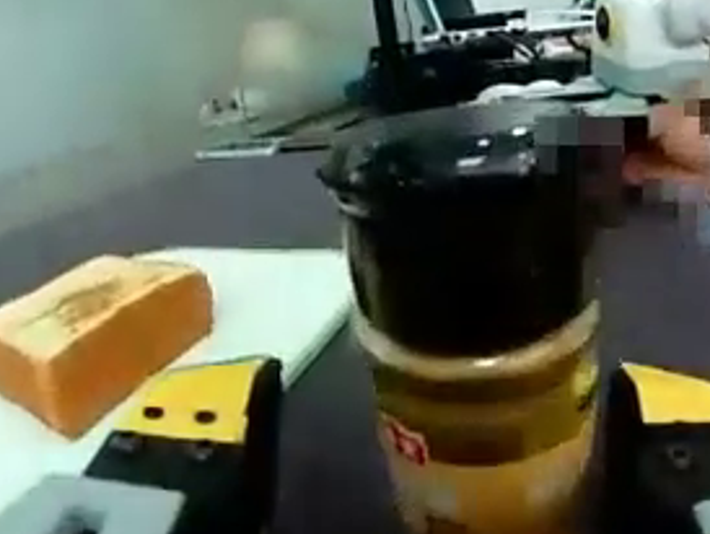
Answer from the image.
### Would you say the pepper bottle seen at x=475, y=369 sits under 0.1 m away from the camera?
yep

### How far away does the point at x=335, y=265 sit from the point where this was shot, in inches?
12.4 in

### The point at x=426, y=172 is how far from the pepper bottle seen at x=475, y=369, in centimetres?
2.7 cm

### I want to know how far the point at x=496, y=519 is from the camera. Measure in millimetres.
82 mm

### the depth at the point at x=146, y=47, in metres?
0.887 m

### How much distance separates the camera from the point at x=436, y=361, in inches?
2.9 in

